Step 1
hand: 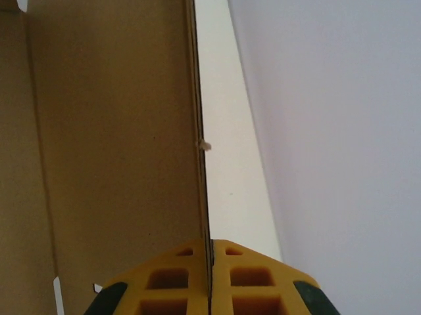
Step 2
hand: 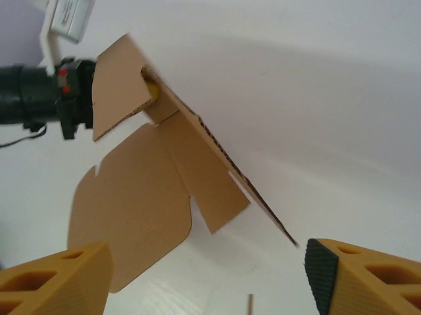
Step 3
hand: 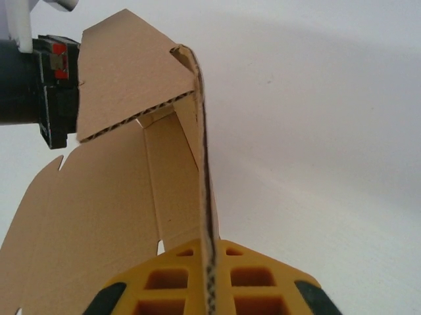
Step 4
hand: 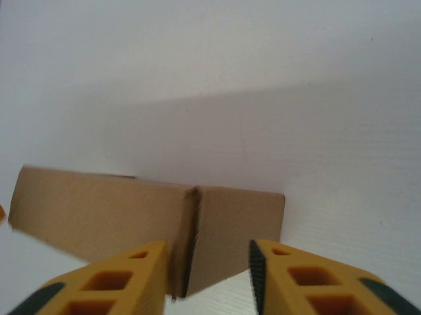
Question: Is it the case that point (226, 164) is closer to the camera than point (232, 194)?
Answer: no

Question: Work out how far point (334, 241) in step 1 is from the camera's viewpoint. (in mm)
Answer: 459 millimeters

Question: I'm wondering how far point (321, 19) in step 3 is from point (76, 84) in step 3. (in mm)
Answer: 304 millimeters

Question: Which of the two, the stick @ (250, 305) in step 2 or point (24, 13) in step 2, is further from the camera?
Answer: point (24, 13) in step 2

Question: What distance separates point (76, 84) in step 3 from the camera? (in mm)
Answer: 152 millimeters

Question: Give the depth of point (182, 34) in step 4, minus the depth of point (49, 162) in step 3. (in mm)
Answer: -134 millimeters

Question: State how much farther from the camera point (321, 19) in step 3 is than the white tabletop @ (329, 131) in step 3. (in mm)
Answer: 46 millimeters

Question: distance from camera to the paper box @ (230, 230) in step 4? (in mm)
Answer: 112 millimeters

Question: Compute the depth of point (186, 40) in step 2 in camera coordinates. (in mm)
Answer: 441 millimeters

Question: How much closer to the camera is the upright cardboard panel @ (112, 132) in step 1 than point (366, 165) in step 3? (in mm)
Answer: 130 millimeters

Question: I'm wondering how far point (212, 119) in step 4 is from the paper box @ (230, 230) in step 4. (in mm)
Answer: 119 millimeters

